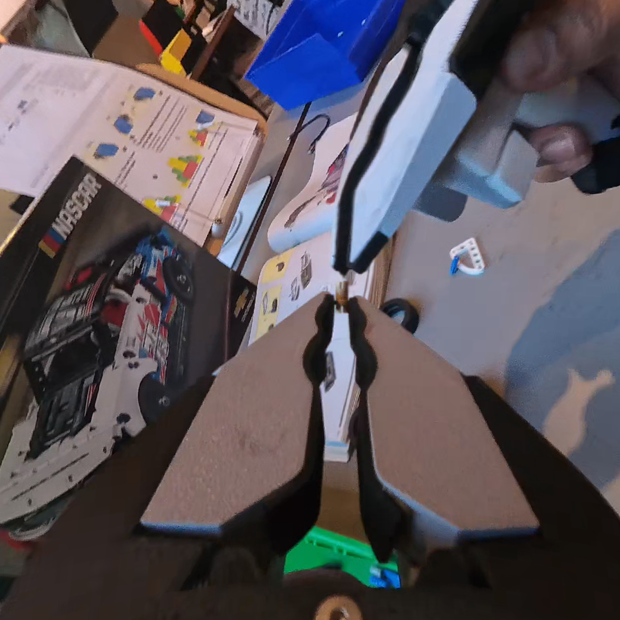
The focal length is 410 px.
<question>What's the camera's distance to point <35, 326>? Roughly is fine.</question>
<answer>Roughly 0.42 metres</answer>
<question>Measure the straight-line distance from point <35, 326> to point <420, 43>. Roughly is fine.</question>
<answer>Roughly 0.41 metres</answer>
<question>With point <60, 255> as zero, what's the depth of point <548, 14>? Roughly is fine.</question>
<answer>Roughly -0.30 metres</answer>
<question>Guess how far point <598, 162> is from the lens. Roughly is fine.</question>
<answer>Roughly 0.18 metres</answer>
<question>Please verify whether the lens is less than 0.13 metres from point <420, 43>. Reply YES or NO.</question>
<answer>NO</answer>
